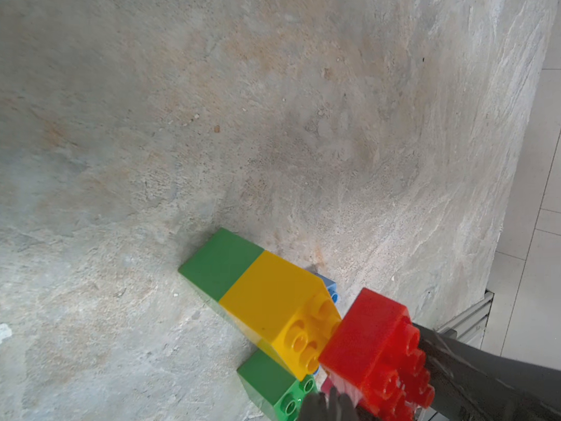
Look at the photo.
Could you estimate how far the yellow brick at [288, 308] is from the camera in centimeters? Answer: 13.4 cm
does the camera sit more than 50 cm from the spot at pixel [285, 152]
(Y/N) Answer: N
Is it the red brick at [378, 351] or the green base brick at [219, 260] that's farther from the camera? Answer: the green base brick
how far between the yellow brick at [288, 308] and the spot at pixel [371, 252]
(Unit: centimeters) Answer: 18.3 cm
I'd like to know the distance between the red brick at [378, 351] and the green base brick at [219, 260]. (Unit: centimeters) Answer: 8.8 cm
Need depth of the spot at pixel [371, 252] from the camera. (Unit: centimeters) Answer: 30.0 cm
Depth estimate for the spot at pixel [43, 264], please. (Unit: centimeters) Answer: 14.6 cm
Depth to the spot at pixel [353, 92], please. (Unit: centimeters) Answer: 23.6 cm
